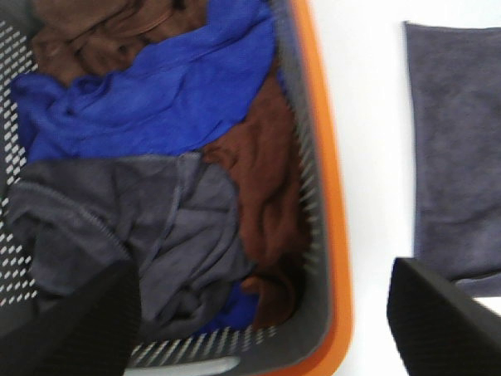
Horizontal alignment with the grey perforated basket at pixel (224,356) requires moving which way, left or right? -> Left.
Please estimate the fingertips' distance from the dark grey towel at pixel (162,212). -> Roughly 281 millimetres.
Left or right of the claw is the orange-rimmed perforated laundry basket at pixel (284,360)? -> Right.
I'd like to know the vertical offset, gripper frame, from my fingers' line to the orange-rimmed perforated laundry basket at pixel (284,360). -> Down 118 millimetres.
